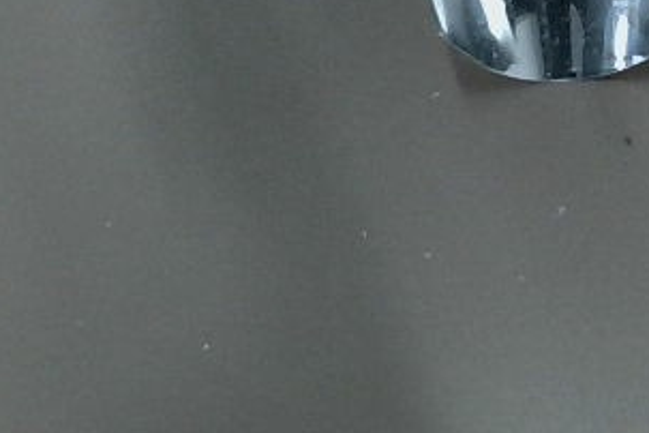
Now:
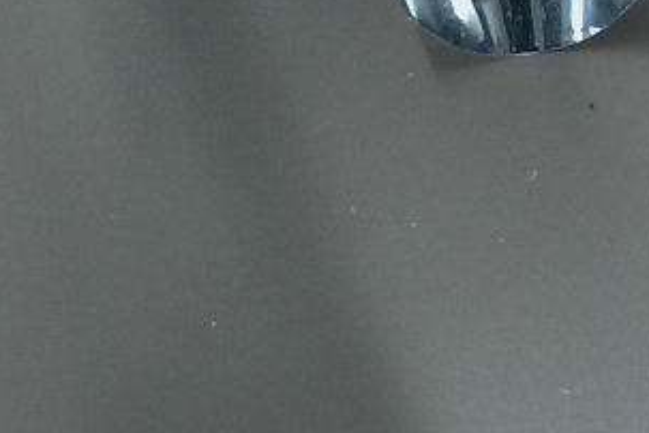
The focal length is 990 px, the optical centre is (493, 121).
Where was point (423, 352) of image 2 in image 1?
[428, 394]
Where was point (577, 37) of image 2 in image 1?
[619, 65]
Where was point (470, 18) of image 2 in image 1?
[504, 37]
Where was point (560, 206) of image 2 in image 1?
[586, 247]
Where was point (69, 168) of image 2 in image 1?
[65, 169]
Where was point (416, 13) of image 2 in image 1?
[448, 29]
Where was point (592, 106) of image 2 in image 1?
[628, 141]
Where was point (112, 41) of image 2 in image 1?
[120, 37]
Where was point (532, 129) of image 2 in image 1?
[562, 162]
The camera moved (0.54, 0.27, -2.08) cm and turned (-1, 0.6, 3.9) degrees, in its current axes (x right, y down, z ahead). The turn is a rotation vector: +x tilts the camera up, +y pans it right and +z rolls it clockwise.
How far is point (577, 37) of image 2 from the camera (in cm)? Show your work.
Same point in image 1: (619, 65)
Lens distortion: small
With the camera's turn undone = (619, 65) rotated by (1, -0.6, -3.9) degrees = (604, 40)
Parallax in x = 604 - 577 = 27 px
Pixels from centre = 604 - 493 = 111 px
Depth = (focal length * move right - pixels from centre * move ahead) / parallax = (990 * 0.54 - 111 * (-2.08)) / 27 = (534.6 - (-230.88)) / 27 = 765.48 / 27 = 28.4 cm
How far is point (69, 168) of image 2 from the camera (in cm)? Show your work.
Same point in image 1: (65, 169)
Lens distortion: small
With the camera's turn undone = (65, 169) rotated by (1, -0.6, -3.9) degrees = (57, 181)
Parallax in y = 181 - 168 = 13 px
Pixels from centre = 181 - 121 = 60 px
Depth = (focal length * move down - pixels from centre * move ahead) / parallax = (990 * 0.27 - 60 * (-2.08)) / 13 = (267.3 - (-124.8)) / 13 = 392.1 / 13 = 30.2 cm
